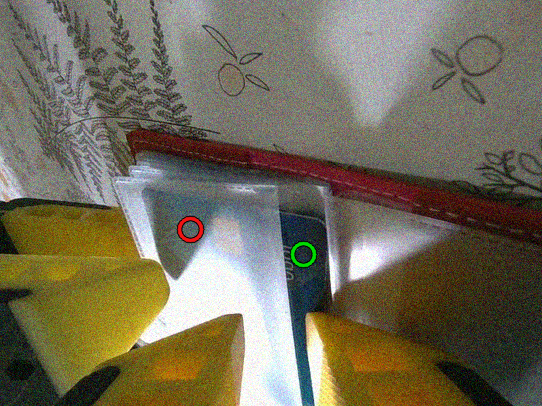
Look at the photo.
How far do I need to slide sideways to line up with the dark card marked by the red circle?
27 millimetres to the left
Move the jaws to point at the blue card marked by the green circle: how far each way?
6 millimetres to the right, 25 millimetres up
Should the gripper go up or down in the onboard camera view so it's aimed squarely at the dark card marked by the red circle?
up
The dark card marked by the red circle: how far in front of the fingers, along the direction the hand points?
20 millimetres
